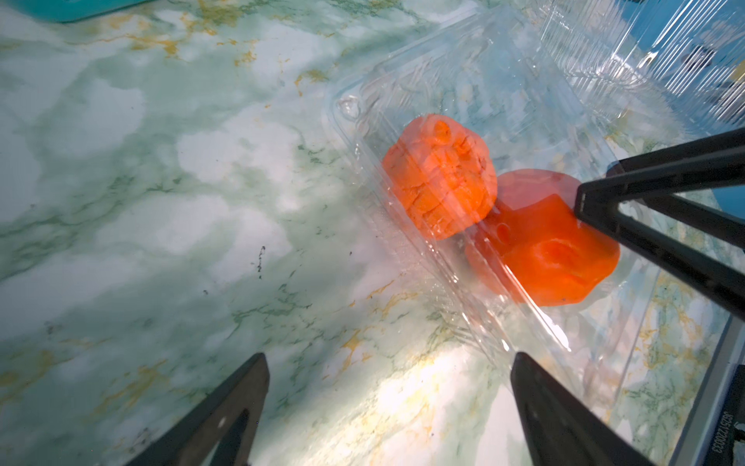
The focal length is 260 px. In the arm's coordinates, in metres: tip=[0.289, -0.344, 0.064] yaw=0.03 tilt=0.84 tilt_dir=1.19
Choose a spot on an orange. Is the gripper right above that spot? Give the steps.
Orange: at (438, 167)
Where the gripper would land: (346, 344)
Gap right in the picture ≈ 0.029 m
Gap up in the picture ≈ 0.080 m
Picture right, in the arm's axes = (cos(yaw), sin(yaw)) = (cos(0.03), sin(0.03)) = (1.000, 0.030)
Picture up, in the arm's axes = (-sin(yaw), cos(yaw)) = (-0.030, 1.000)
Move = gap right × picture right + gap up × picture up = 0.029 × (1.000, 0.030) + 0.080 × (-0.030, 1.000) = (0.027, 0.081) m
Goal = tip + move = (0.289, -0.344) + (0.027, 0.081) = (0.316, -0.263) m
Distance to move = √(0.027² + 0.081²) = 0.085 m
Lined up (within 0.02 m)? 0.085 ≥ 0.02, so no
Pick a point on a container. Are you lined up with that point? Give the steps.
Container: at (477, 73)
Where the gripper would land: (346, 344)
Gap right in the picture ≈ 0.110 m
Gap up in the picture ≈ 0.200 m
Picture right, in the arm's axes = (cos(yaw), sin(yaw)) = (cos(0.03), sin(0.03)) = (1.000, 0.030)
Picture up, in the arm's axes = (-sin(yaw), cos(yaw)) = (-0.030, 1.000)
Move = gap right × picture right + gap up × picture up = 0.110 × (1.000, 0.030) + 0.200 × (-0.030, 1.000) = (0.104, 0.203) m
Goal = tip + move = (0.289, -0.344) + (0.104, 0.203) = (0.393, -0.141) m
Distance to move = √(0.104² + 0.203²) = 0.228 m
Lined up (within 0.02 m)? 0.228 ≥ 0.02, so no
